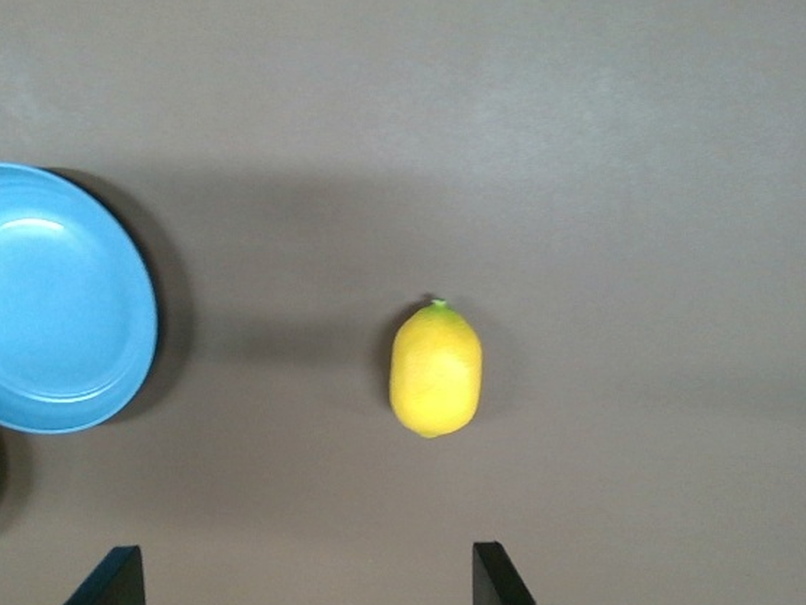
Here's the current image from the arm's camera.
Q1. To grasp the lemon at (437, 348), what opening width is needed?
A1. It measures about 56 millimetres.

